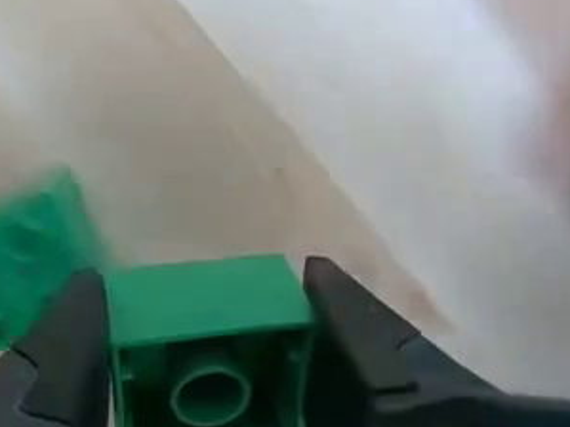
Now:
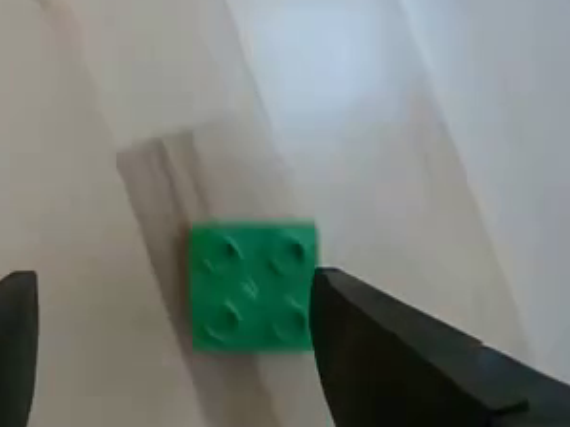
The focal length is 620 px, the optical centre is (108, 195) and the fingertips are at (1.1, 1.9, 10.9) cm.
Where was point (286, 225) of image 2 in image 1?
[42, 181]
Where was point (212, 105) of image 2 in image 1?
out of view
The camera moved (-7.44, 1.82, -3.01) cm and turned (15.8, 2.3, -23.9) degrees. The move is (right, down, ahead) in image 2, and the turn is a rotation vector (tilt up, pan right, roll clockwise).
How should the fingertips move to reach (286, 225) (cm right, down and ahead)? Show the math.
Same point in image 1: (42, 181)
Lens distortion: small
Without the rotation = (42, 181) rotated by (-15.8, -2.3, 23.9) degrees = (-9, 318)
Shift in x = -9 - 286 = -295 px
Pixels from centre = -9 - 108 = -117 px
Depth = (focal length * move right - pixels from centre * move ahead) / shift = (620 * (-7.44) - (-117) * (-3.01)) / (-295) = (-4612.8 - 352.17) / (-295) = -4964.97 / (-295) = 16.8 cm
Right of the camera = (x - centre x) * depth / focal length = (286 - 108) * 16.8 / 620 = 4.8 cm
Down from the camera = (y - centre y) * depth / focal length = (225 - 195) * 16.8 / 620 = 0.8 cm
Offset = (right, down, depth) - fingertips = (4.8, 0.8, 16.8) - (1.1, 1.9, 10.9) = (3.7, -1.1, 5.9) cm
Between the fingers? no
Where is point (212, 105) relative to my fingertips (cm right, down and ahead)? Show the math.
Same point in image 1: out of view, so can't triangulate
Depth ≈ 17.4 cm
Right of the camera = (x - centre x) * depth / focal length = (212 - 108) * 17.4 / 620 = 2.9 cm
Down from the camera = (y - centre y) * depth / focal length = (105 - 195) * 17.4 / 620 = -2.5 cm
Offset = (right, down, depth) - fingertips = (2.9, -2.5, 17.4) - (1.1, 1.9, 10.9) = (1.8, -4.4, 6.5) cm
Between the fingers? no
